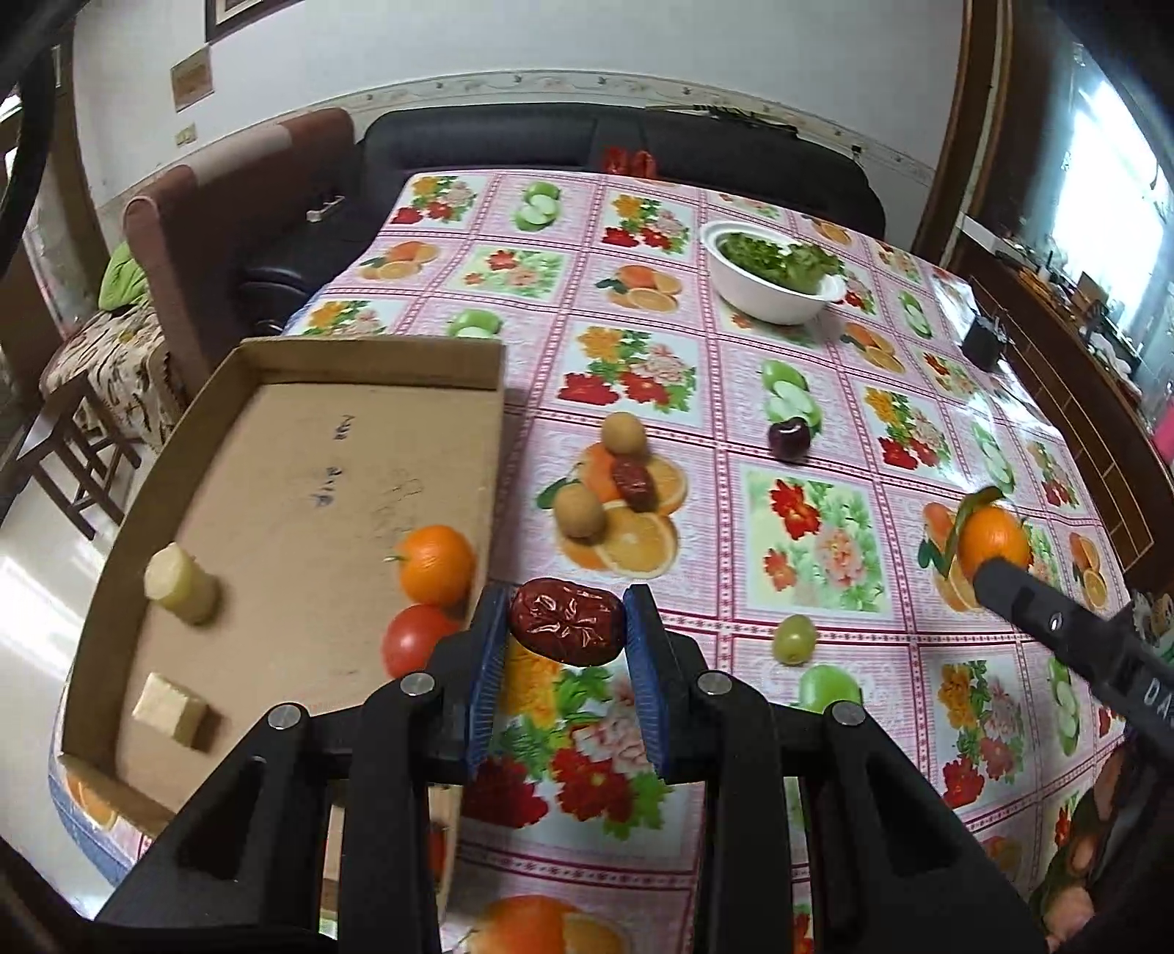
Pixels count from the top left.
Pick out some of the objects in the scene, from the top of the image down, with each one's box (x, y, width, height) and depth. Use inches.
black leather sofa: [235, 103, 650, 230], 42.9 in
white bowl: [700, 220, 147, 105], 13.4 in
green leafy vegetable: [718, 233, 126, 61], 13.5 in
orange fruit: [378, 261, 43, 19], 15.5 in
orange fruit: [615, 264, 42, 25], 16.0 in
orange fruit: [627, 288, 51, 25], 15.0 in
cardboard box: [60, 336, 444, 498], 9.1 in
orange fruit: [577, 443, 44, 62], 10.3 in
orange fruit: [646, 455, 42, 61], 10.1 in
orange fruit: [594, 500, 84, 79], 9.0 in
orange fruit: [393, 525, 82, 81], 7.0 in
red tomato: [381, 605, 78, 74], 6.2 in

